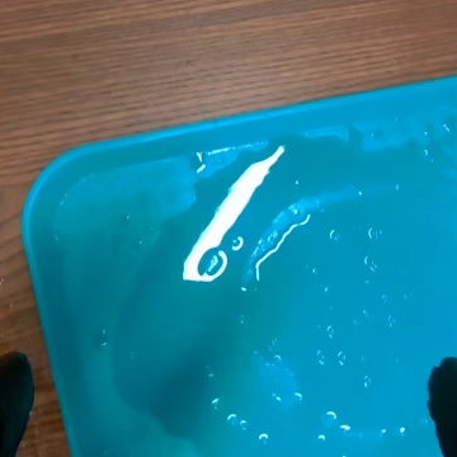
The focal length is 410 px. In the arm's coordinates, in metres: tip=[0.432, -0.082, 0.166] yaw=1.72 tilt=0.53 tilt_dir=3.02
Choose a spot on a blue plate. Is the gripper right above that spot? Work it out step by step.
Blue plate: at (283, 251)
Spot straight below the gripper: (190, 297)
Gap right in the picture ≈ 0.060 m
Gap up in the picture ≈ 0.029 m
Picture right, in the arm's axes = (cos(yaw), sin(yaw)) = (cos(1.72), sin(1.72)) = (-0.149, 0.989)
Picture up, in the arm's axes = (-sin(yaw), cos(yaw)) = (-0.989, -0.149)
Move = gap right × picture right + gap up × picture up = 0.060 × (-0.149, 0.989) + 0.029 × (-0.989, -0.149) = (-0.038, 0.055) m
Goal = tip + move = (0.432, -0.082) + (-0.038, 0.055) = (0.394, -0.027) m
Length of the move = √((-0.038)² + 0.055²) = 0.067 m
Lined up (within 0.02 m)? 0.067 ≥ 0.02, so no
